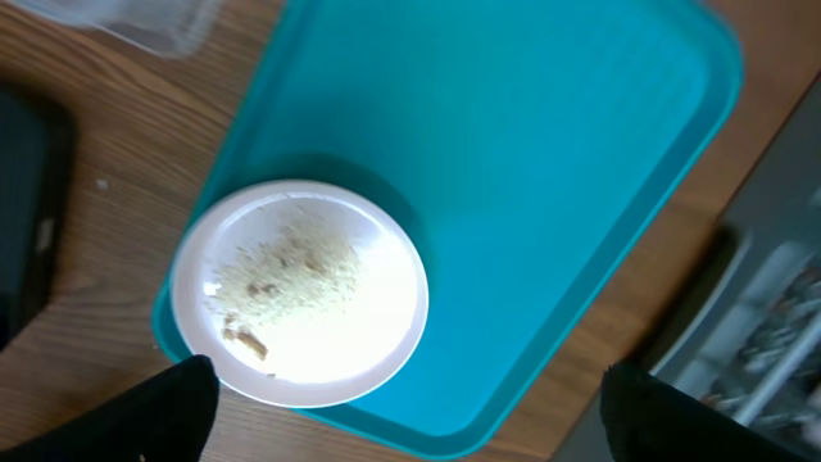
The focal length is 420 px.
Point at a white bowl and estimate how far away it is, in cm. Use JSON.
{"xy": [347, 359], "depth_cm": 33.7}
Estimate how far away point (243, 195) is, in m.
0.28
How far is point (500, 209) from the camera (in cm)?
32.4
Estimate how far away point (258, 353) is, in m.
0.33
